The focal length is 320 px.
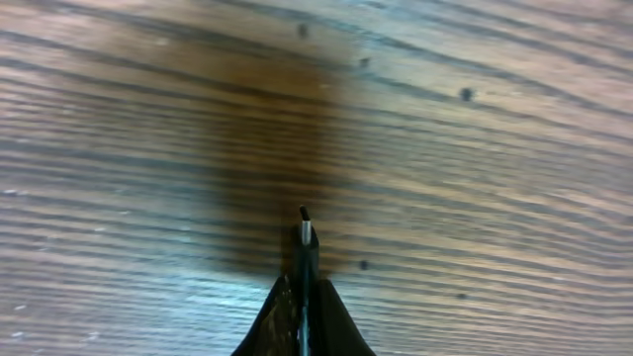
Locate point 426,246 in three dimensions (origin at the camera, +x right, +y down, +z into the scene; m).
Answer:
(0.036, 0.022, 0.101)

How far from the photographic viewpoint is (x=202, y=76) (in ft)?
0.265

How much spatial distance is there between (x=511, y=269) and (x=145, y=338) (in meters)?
0.122

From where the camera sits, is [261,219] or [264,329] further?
[261,219]

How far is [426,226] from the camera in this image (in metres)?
0.099

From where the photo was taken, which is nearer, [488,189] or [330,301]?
[330,301]

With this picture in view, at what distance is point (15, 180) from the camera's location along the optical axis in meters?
0.085

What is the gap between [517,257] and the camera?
0.105 meters

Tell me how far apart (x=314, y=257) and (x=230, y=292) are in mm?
29

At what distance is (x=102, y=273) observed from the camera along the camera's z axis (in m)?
0.095

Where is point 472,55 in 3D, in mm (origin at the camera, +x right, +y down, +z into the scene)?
(42, -32, 85)

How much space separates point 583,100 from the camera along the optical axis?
0.298 feet

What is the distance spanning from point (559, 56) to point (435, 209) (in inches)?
2.09

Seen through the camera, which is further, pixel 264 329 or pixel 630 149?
pixel 630 149

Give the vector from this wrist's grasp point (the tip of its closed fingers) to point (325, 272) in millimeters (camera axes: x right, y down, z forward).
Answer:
(4, -5, 6)

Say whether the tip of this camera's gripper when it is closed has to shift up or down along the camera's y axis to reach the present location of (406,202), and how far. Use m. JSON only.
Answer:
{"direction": "up", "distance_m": 0.027}

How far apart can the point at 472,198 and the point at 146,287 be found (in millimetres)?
103

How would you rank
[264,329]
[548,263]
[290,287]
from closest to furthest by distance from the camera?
[264,329] < [290,287] < [548,263]

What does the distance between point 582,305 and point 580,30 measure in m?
0.093

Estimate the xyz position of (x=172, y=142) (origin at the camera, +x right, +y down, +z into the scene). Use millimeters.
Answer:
(-37, -9, 85)

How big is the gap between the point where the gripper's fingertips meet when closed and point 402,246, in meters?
0.031

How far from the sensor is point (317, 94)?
84mm

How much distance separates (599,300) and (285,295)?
0.115m

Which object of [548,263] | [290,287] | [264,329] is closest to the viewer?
[264,329]

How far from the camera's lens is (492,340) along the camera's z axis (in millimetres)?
115

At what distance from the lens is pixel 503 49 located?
0.085 metres

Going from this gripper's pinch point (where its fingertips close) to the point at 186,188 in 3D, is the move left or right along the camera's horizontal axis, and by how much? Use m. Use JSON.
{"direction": "left", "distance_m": 0.035}
